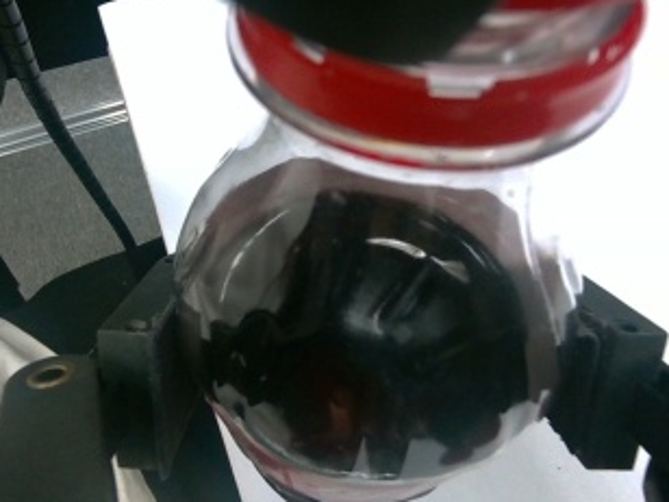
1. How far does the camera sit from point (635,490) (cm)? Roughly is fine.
20 cm
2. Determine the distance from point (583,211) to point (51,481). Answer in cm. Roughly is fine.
28 cm
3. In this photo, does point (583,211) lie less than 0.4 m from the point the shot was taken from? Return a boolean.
true
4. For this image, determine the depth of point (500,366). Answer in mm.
73 mm
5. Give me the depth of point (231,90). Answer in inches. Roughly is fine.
13 in
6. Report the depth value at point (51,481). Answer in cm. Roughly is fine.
5 cm
